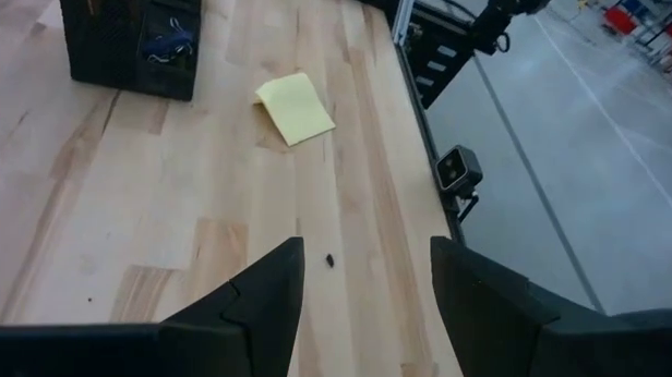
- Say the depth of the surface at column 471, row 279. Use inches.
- 3.1 inches
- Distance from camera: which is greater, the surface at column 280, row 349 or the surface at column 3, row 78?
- the surface at column 3, row 78
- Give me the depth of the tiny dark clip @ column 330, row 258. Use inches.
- 12.8 inches
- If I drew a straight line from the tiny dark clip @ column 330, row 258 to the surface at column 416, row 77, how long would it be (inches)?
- 23.7 inches
